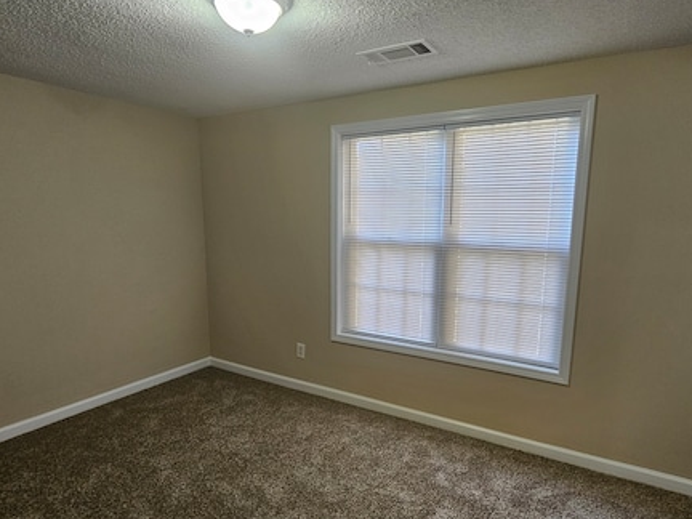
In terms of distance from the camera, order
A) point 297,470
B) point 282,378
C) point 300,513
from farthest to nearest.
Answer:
point 282,378, point 297,470, point 300,513

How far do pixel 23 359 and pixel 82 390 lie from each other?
1.59 feet

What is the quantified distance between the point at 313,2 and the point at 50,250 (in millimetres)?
2471

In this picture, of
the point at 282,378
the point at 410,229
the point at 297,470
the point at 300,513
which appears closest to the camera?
the point at 300,513

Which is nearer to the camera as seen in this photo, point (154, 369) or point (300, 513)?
point (300, 513)

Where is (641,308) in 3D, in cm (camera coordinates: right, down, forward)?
(161, 27, 217)

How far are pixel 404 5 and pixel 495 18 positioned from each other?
1.37ft

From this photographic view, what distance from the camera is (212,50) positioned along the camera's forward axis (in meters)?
2.34

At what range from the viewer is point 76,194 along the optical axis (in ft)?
10.3

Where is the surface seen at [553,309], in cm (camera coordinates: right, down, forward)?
(127, 31, 246)

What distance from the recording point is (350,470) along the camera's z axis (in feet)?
7.78

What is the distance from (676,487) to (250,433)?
254cm

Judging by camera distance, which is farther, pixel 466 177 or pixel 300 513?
pixel 466 177

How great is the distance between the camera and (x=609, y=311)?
226 centimetres

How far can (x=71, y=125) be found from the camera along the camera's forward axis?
3.11 metres

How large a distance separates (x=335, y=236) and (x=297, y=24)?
1.52 metres

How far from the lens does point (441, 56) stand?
234 cm

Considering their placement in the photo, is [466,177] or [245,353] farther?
[245,353]

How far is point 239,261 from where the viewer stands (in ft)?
12.6

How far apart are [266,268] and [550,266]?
7.42 feet

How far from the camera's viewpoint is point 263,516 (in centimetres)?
199

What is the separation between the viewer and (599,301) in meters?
2.29

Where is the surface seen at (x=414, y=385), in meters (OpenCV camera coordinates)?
(0.50, 0.93, 2.98)
